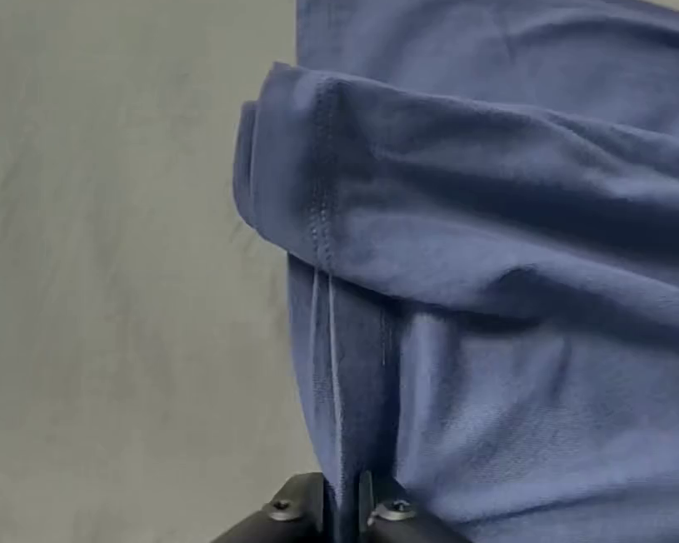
Would you say the spot at pixel (606,364) is behind the spot at pixel (46,268), depth-wise, from the camera's view? -> No
Check whether the distance from the camera to the spot at pixel (381,129) exceeds 23 cm. -> No
Depth to the spot at pixel (414,373), please. -> About 11.7 cm
In this picture, how far from the camera is the spot at pixel (654,484)? -> About 10.1 cm
